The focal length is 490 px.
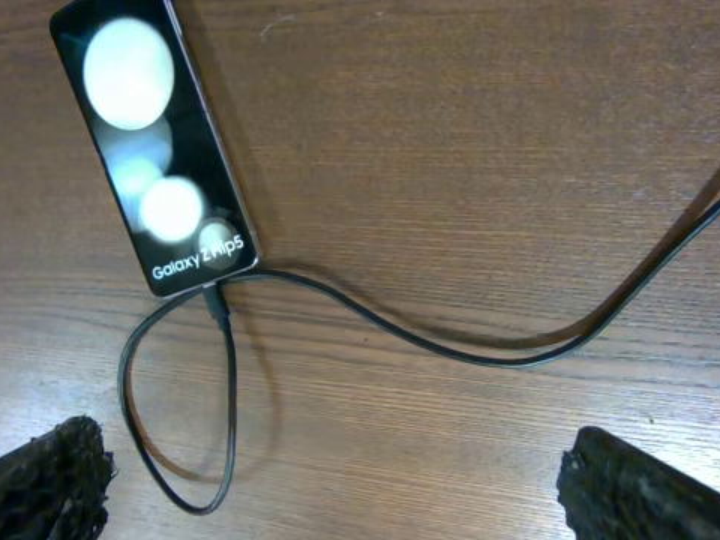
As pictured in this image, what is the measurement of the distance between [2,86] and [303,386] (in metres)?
0.254

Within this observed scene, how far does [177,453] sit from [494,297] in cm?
21.4

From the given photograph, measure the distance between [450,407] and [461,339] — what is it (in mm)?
37

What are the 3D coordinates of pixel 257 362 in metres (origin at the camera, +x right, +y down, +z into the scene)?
(-0.059, 0.052, 0.275)

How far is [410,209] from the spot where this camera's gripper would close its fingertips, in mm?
163

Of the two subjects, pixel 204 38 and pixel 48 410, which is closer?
pixel 204 38

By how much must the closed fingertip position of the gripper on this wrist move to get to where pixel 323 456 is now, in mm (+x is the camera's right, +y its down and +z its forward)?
(-17, 72, 182)

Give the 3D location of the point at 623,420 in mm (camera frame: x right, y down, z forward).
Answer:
(126, 72, 238)

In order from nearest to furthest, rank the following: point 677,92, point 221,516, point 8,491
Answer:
point 8,491 < point 677,92 < point 221,516

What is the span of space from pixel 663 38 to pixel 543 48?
0.155 feet

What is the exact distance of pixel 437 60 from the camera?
22.7 cm

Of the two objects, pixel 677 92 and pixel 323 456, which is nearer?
pixel 677 92

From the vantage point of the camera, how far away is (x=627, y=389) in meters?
0.235

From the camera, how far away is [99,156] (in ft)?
0.867

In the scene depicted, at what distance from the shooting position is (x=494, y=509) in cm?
26.0

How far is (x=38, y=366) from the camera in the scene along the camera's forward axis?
31.1 centimetres

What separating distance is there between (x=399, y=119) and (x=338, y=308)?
101 millimetres

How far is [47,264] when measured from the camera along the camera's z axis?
296 millimetres

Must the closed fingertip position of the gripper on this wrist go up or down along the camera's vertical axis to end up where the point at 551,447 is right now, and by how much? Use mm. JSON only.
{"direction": "down", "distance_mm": 55}

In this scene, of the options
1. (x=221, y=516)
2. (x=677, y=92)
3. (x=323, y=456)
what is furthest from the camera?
(x=221, y=516)

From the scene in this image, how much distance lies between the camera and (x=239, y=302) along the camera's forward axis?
0.889 feet

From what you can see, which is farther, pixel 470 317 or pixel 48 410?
pixel 48 410

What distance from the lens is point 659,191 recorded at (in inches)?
8.56

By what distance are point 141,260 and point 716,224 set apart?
0.282m

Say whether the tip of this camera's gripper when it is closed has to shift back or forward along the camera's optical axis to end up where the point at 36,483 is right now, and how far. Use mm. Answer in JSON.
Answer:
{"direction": "back", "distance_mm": 22}

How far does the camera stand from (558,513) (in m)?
0.253

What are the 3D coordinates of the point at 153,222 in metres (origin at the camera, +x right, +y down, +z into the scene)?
(-0.113, -0.026, 0.263)
